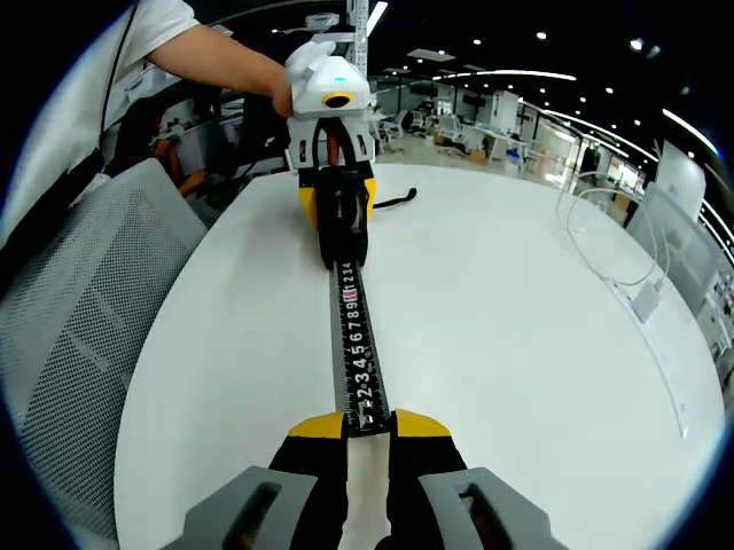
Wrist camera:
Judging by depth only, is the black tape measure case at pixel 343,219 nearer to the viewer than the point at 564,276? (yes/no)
yes
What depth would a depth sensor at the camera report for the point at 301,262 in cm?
23.8 cm
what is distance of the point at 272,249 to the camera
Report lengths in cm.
25.7 cm
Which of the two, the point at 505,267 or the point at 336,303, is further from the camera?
the point at 505,267
